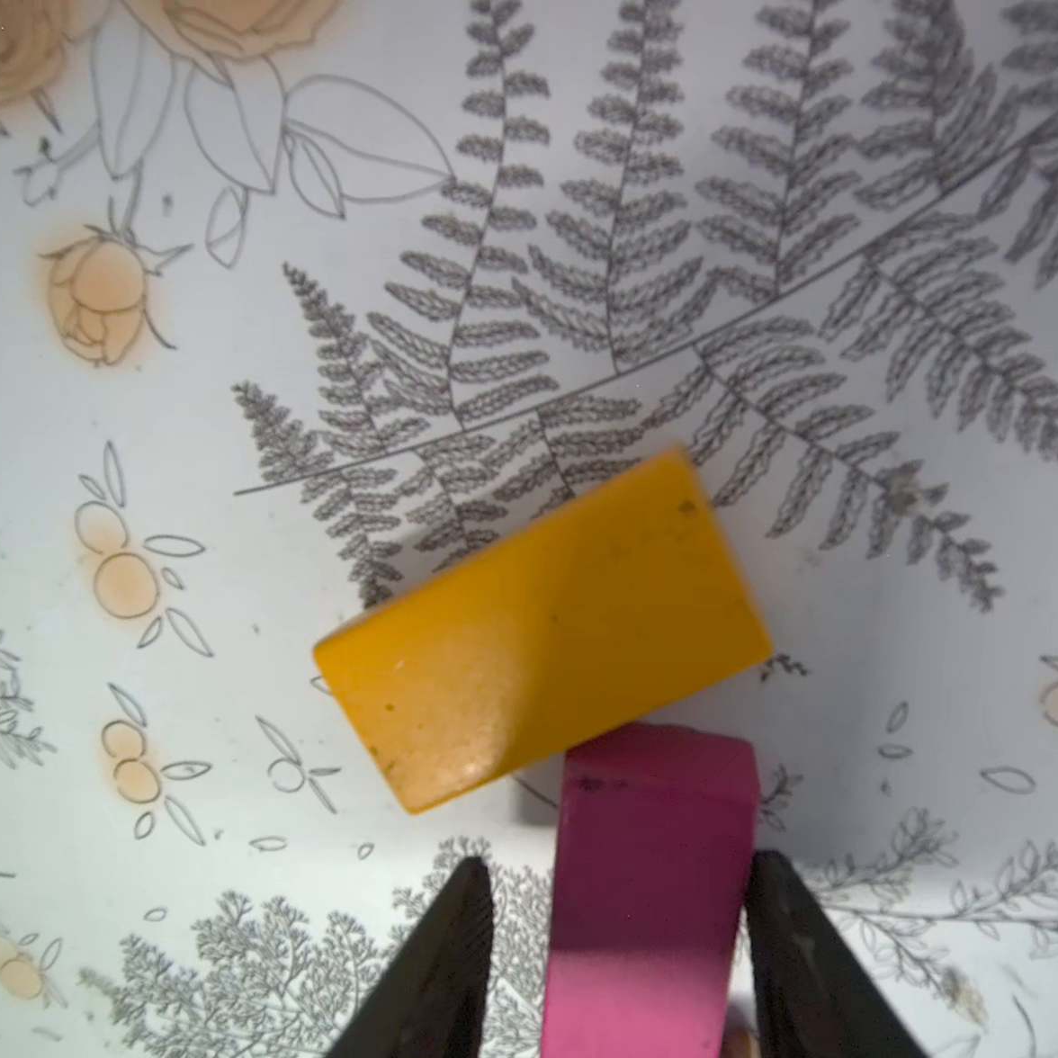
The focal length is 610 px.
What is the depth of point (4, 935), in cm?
12.9
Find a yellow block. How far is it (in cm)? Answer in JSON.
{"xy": [597, 616], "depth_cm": 8.2}
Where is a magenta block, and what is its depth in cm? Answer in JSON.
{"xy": [663, 796], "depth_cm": 8.6}
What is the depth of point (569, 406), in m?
0.091
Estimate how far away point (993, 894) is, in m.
0.100
